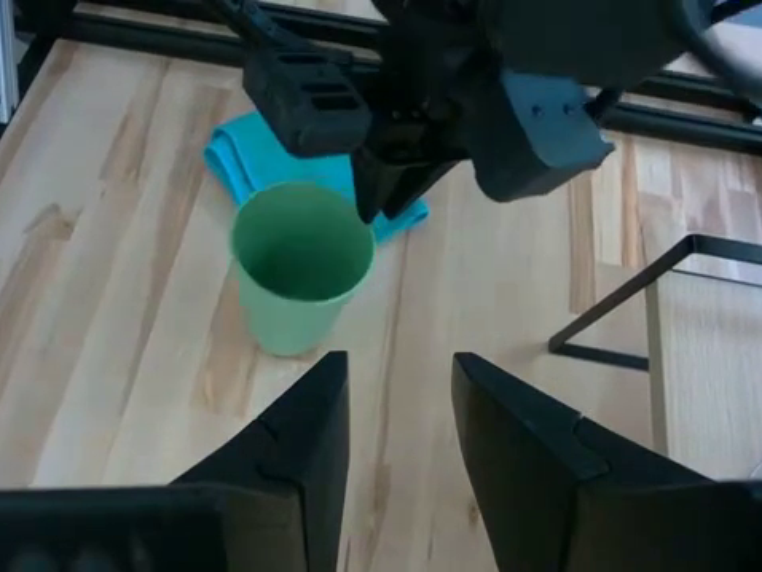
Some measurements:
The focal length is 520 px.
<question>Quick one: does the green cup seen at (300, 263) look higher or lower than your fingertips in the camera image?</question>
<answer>Higher.</answer>
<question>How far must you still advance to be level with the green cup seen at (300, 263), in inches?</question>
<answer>10.7 in.</answer>
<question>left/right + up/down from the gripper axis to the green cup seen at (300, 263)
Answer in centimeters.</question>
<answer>6.0 cm to the left / 6.4 cm down.</answer>
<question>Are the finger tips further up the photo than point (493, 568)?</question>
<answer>Yes.</answer>
